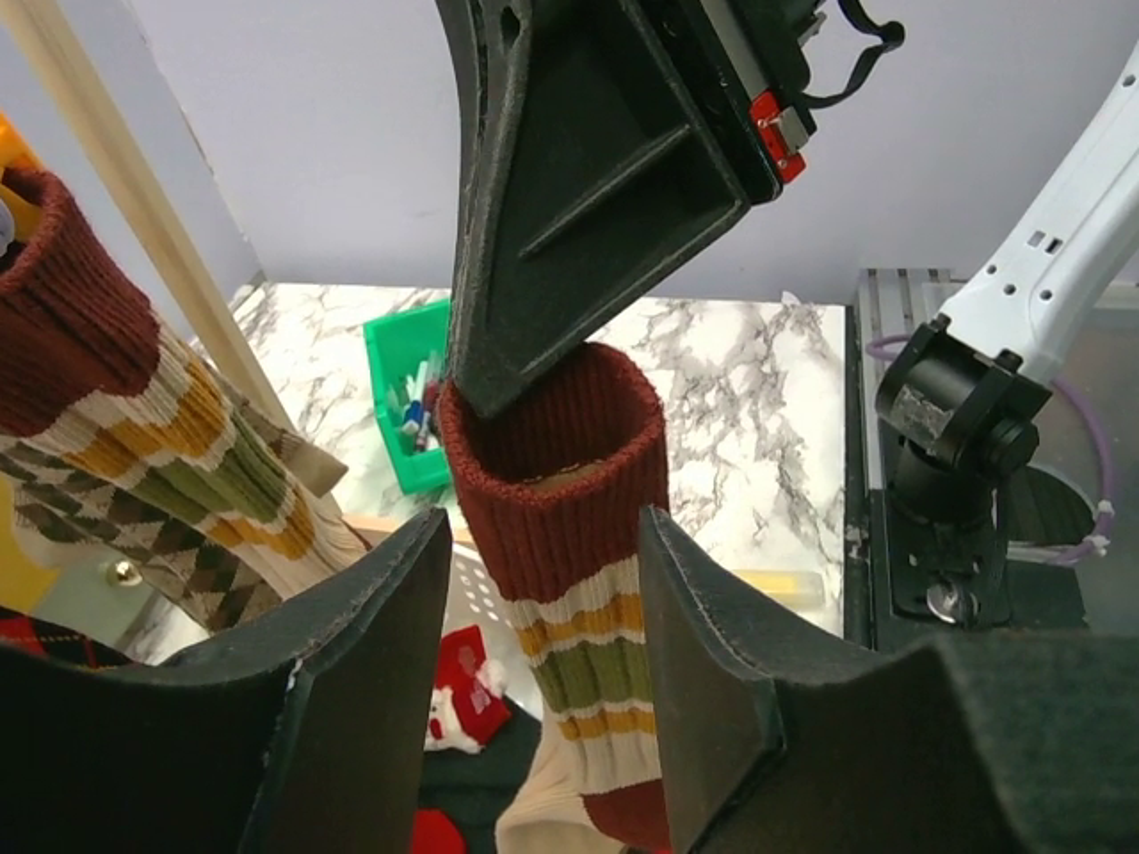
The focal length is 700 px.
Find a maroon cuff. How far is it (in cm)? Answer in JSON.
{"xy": [591, 417], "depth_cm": 17.9}
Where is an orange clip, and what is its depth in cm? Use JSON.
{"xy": [25, 226], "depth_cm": 15.8}
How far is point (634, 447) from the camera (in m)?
0.15
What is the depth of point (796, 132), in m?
0.16
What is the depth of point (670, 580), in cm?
10.1
